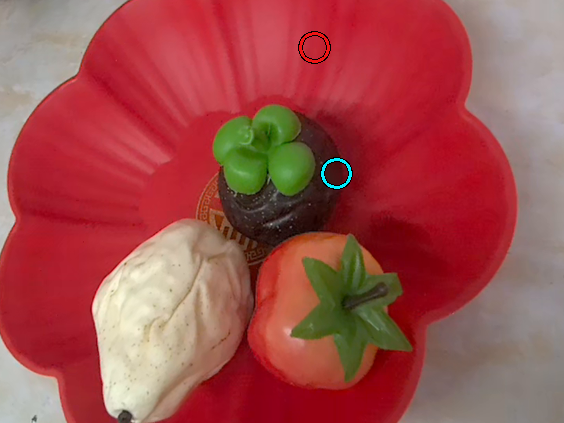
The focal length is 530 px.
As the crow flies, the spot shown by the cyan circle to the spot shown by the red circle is 82 mm.
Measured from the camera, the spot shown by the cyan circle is 249 mm away.
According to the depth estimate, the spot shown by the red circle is 294 mm from the camera.
